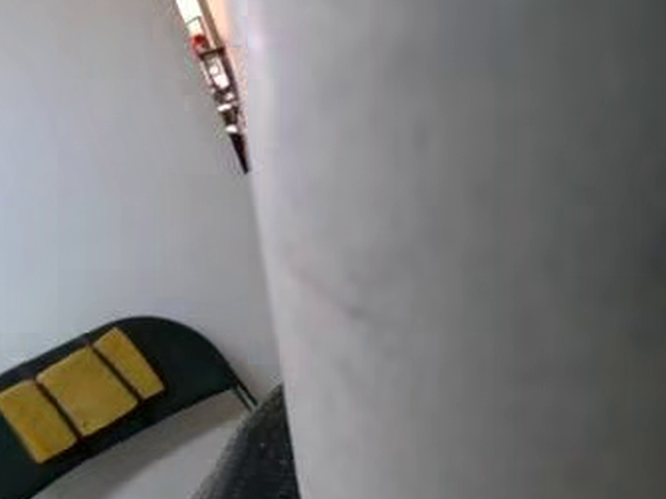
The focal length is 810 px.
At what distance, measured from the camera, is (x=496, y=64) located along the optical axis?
4.5cm

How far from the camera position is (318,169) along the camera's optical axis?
0.055m

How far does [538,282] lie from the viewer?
5.0 cm

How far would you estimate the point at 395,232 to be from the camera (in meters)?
0.053

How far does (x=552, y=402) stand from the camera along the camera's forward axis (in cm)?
5.3

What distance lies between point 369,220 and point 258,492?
2.6 centimetres

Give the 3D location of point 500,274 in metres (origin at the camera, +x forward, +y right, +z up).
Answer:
(0.051, 0.011, -0.002)

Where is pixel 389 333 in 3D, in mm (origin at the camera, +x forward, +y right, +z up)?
(56, 4, -6)

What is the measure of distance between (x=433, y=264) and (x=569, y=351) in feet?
0.035

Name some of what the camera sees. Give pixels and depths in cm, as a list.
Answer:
- leg [597,262]: 4.8 cm

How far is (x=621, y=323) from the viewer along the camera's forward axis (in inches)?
1.95

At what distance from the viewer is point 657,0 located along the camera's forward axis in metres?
0.041

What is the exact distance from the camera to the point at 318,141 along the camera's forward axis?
5.4 centimetres

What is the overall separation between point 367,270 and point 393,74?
14 mm
